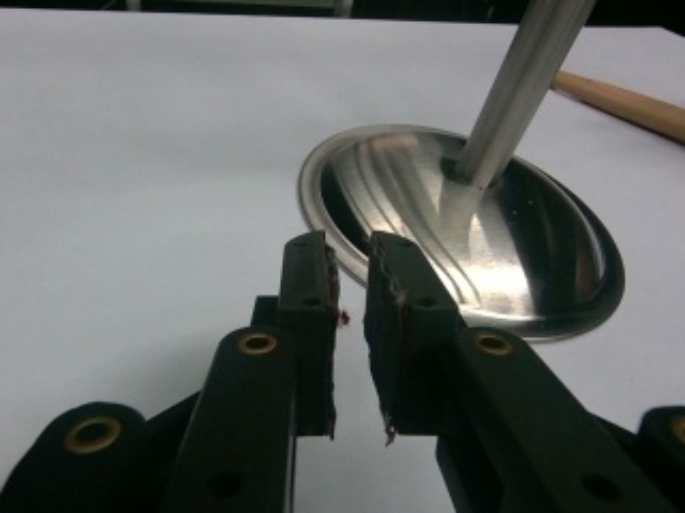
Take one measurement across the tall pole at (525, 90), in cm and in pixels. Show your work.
Physical size ≈ 1.8 cm
Edges: (498, 77), (542, 99)
Size in the image = √((542 - 498)² + (99 - 77)²) = 49 px
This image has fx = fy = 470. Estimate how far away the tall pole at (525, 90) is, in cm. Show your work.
Distance from the camera = focal length × physical size / size in the image = 470 × 1.8 / 49 = 17.3 cm
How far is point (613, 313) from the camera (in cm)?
18.2
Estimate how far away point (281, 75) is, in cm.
29.3
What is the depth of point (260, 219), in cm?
18.9
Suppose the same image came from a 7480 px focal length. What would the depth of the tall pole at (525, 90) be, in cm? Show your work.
Distance from the camera = focal length × physical size / size in the image = 7480 × 1.8 / 49 = 274.8 cm
